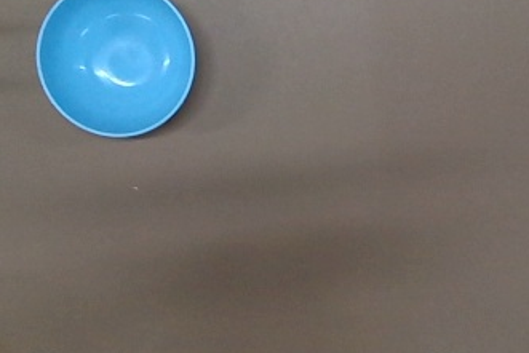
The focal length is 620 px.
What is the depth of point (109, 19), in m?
0.553
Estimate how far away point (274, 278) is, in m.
0.612
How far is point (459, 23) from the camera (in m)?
0.581
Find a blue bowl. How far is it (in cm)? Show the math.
Location: (114, 56)
Endpoints: (37, 58), (194, 58)
Span in the image = 194 - 37 = 157 px
True span ~ 13.4 cm
Depth = focal length * true span / span in the image = 620 * 13.4 / 157 = 52.9 cm
